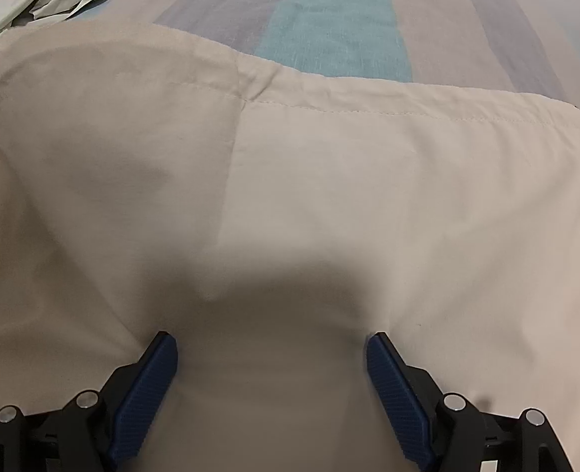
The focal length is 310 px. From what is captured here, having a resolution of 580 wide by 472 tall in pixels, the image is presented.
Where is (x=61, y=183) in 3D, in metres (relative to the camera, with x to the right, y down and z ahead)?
(-0.104, -0.027, 0.112)

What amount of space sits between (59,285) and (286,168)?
0.357ft

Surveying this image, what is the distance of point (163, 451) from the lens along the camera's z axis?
88 mm

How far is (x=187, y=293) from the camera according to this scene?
0.108 m

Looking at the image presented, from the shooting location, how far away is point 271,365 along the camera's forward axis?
4.11 inches

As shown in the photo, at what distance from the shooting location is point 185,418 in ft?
0.311

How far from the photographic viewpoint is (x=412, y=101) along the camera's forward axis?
0.140 m

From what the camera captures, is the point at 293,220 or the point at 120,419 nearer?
the point at 120,419

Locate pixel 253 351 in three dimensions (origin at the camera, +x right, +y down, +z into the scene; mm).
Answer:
(-13, 42, 106)

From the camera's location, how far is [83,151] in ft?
0.377

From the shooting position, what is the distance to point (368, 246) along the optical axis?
0.379 ft

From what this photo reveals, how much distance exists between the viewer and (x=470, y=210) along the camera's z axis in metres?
0.120

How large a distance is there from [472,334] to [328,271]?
0.065 m

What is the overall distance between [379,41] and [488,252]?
254 millimetres

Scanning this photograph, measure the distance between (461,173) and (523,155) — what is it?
49mm

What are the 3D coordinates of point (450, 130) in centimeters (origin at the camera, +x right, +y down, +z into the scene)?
(7.9, -5.3, 13.2)

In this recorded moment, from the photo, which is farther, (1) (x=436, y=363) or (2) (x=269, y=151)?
(2) (x=269, y=151)

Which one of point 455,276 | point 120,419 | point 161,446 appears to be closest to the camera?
point 120,419

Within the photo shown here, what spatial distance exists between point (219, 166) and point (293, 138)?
1.33 inches

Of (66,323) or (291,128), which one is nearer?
(66,323)

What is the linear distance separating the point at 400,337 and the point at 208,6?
1.299 feet

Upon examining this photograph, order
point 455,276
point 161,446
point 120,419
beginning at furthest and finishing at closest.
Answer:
point 455,276
point 161,446
point 120,419

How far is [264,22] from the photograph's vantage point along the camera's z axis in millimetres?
270
